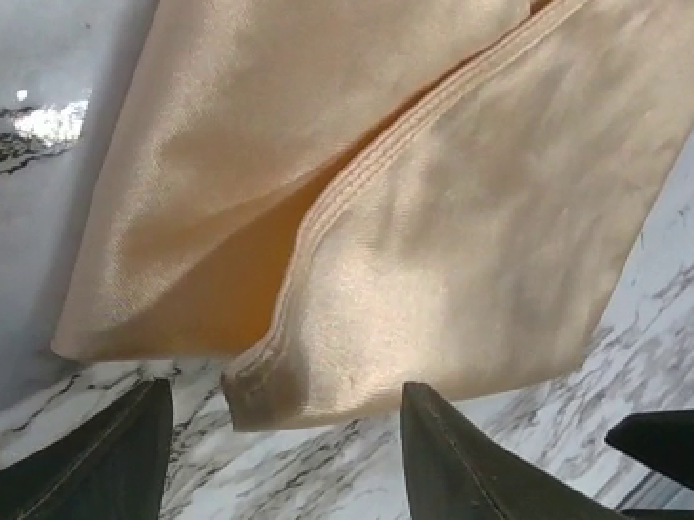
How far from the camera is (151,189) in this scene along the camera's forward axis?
142 mm

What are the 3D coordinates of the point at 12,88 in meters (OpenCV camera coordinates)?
(-0.055, -0.028, 0.121)

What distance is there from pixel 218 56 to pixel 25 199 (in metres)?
0.044

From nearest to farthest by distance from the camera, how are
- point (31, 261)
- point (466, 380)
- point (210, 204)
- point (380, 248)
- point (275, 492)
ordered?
point (31, 261) < point (210, 204) < point (380, 248) < point (275, 492) < point (466, 380)

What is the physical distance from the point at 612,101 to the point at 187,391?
0.592 ft

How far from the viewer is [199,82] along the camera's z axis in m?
0.141

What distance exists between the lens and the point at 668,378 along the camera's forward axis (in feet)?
1.606

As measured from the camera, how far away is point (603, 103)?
0.862 feet

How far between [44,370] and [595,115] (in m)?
0.199

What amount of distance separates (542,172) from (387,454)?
0.362 ft

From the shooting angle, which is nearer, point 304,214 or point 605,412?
point 304,214

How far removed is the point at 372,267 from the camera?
199mm

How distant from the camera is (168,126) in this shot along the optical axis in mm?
139

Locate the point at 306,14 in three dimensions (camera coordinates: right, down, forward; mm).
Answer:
(-8, -49, 153)

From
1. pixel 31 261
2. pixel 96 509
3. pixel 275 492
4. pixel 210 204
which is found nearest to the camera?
pixel 96 509

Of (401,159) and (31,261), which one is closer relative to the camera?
(31,261)

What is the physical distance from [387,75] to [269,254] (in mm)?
52

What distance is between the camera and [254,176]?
0.162 metres

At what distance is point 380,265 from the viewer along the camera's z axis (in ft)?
0.660

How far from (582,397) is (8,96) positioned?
1.088ft

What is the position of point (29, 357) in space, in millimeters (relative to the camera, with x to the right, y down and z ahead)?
(-62, 19, 142)

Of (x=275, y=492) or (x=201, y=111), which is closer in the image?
(x=201, y=111)

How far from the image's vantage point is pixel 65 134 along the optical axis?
0.427ft
